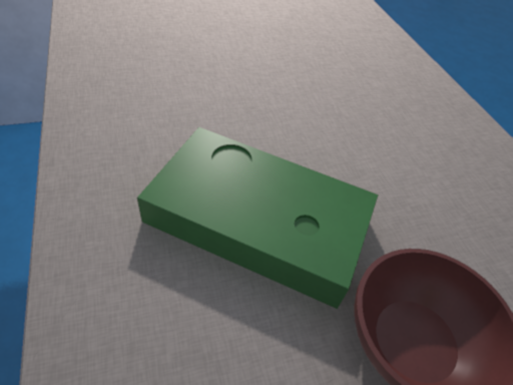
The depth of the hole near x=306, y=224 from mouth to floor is 0.4 cm.
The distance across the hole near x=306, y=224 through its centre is 2.3 cm.
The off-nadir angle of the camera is 41°.
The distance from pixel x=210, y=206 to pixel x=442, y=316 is 22.4 cm.
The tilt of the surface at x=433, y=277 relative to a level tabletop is 59°.
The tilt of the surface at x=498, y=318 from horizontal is 77°.
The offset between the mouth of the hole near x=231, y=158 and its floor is 0.4 cm.
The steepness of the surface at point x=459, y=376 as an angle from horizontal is 39°.
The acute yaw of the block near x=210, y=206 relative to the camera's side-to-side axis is 24°.
